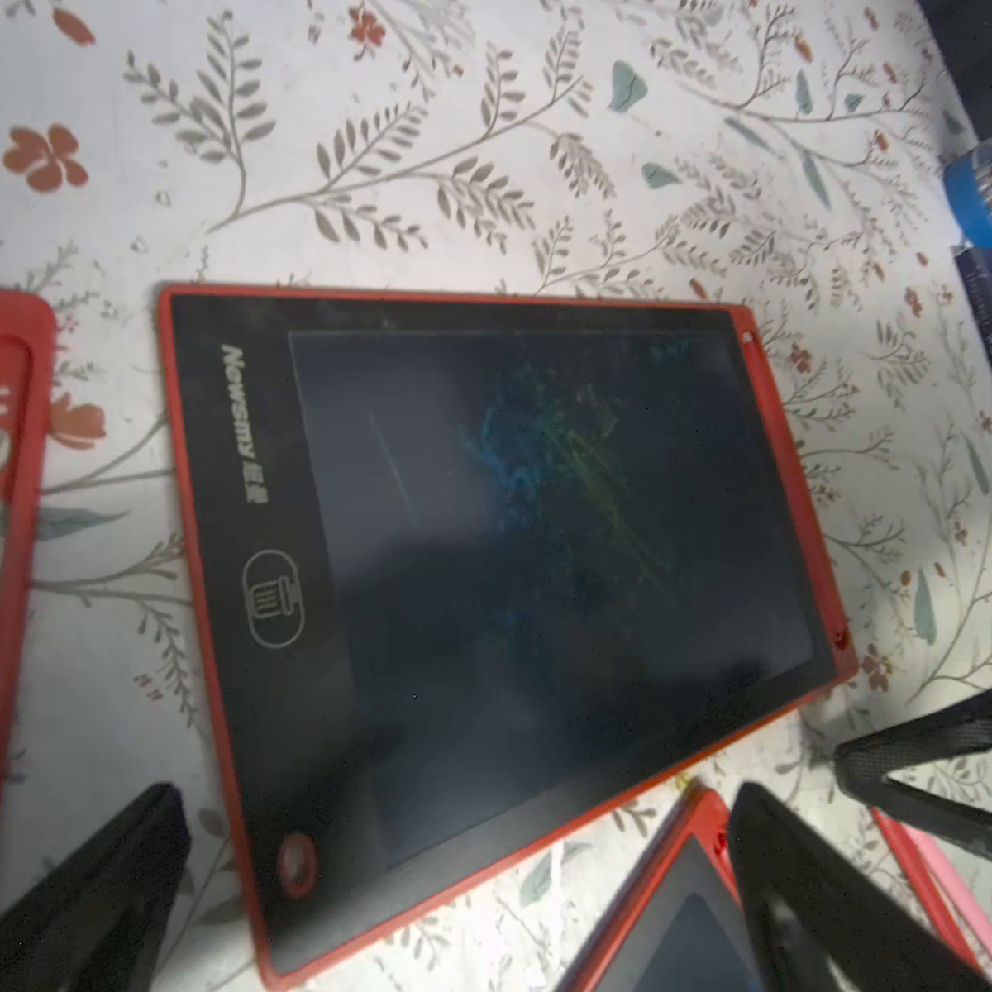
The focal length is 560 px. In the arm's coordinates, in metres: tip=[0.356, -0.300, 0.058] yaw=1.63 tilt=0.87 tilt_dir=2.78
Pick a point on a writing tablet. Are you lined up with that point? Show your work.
Writing tablet: at (512, 576)
Spot straight below the gripper: (381, 777)
Error right in the picture ~ 0.036 m
Error up in the picture ~ 0.046 m
Picture right, in the arm's axes = (cos(yaw), sin(yaw)) = (cos(1.63), sin(1.63)) = (-0.059, 0.998)
Picture up, in the arm's axes = (-sin(yaw), cos(yaw)) = (-0.998, -0.059)
Move = error right * picture right + error up * picture up = 0.036 * (-0.059, 0.998) + 0.046 * (-0.998, -0.059) = (-0.048, 0.033) m
Target = tip + move = (0.356, -0.300) + (-0.048, 0.033) = (0.308, -0.267) m
Distance to move = sqrt((-0.048)**2 + 0.033**2) = 0.058 m
Lined up (within 0.02 m)? 0.058 >= 0.02, so no
